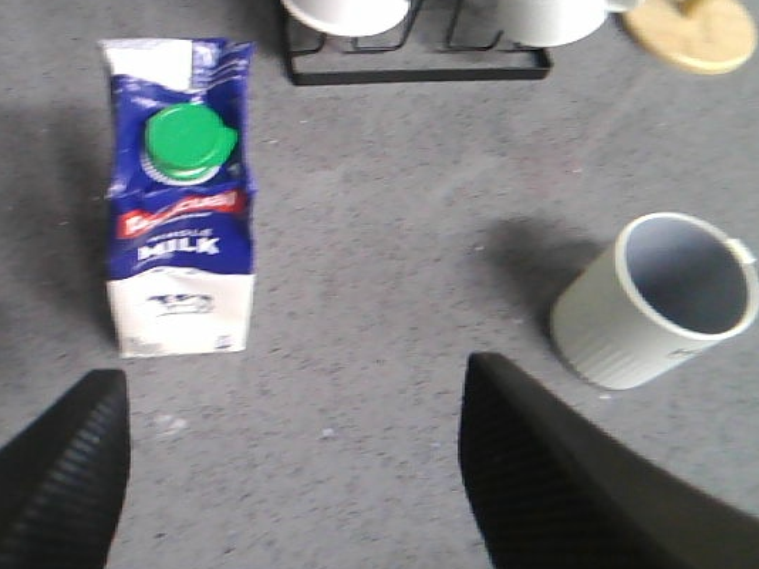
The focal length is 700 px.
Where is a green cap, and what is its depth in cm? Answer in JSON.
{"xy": [188, 137], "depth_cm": 28.7}
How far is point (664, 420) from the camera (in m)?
0.46
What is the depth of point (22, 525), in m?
0.07
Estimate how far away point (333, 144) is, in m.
0.55
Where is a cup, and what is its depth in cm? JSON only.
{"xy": [674, 289], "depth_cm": 45.8}
